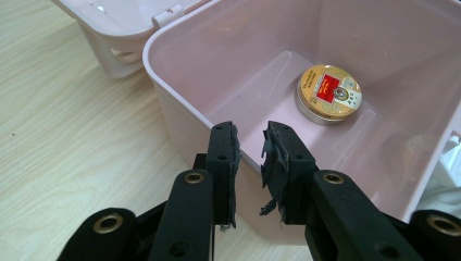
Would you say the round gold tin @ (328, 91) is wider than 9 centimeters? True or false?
false

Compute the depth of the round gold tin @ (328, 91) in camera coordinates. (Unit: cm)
It's 25.9 centimeters away.

